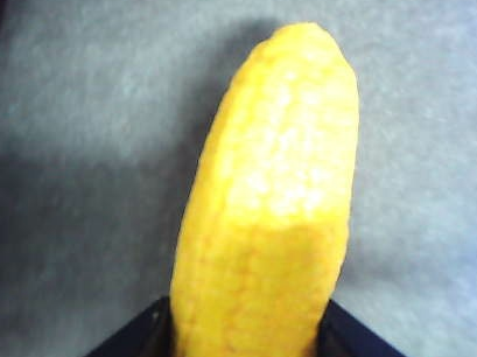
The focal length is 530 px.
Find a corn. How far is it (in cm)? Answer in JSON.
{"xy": [262, 236], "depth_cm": 10.0}
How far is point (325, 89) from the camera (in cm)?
10.7
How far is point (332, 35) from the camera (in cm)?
13.8
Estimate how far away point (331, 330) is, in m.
0.103
